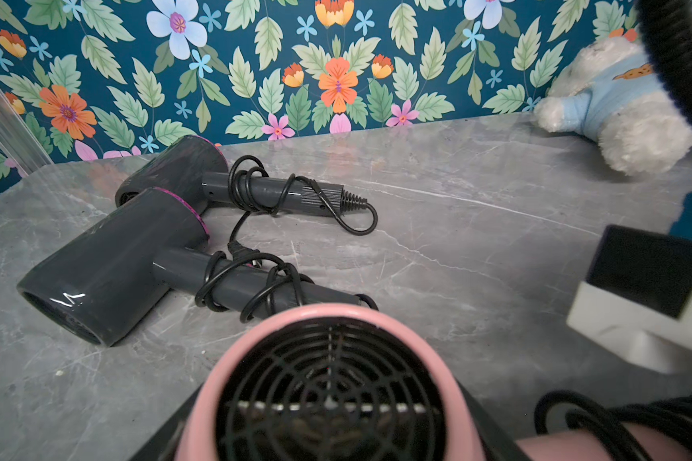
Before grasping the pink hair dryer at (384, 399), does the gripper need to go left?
Nope.
